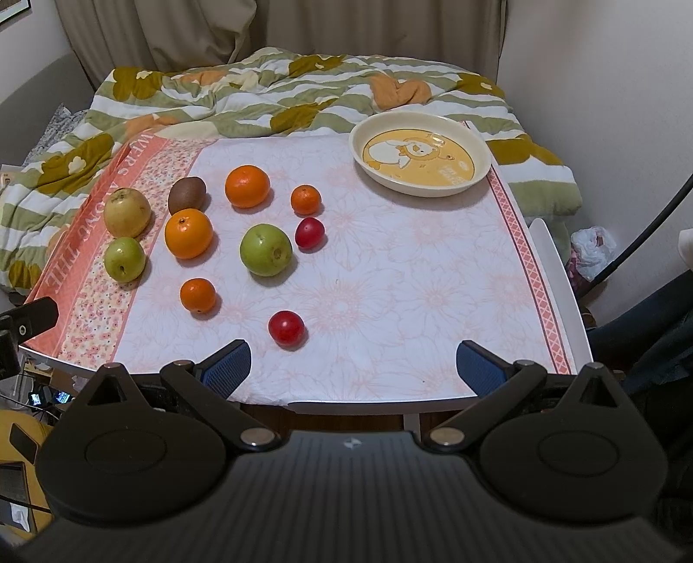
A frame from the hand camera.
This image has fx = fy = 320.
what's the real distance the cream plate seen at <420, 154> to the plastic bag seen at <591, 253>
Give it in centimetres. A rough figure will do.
59 centimetres.
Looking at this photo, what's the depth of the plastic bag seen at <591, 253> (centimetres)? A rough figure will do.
68 centimetres.
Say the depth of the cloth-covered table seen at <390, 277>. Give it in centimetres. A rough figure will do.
33 centimetres.
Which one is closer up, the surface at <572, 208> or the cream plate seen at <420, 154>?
The cream plate seen at <420, 154>.
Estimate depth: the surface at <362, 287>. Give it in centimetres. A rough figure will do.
33 centimetres.
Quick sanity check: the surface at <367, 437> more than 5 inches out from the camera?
No.
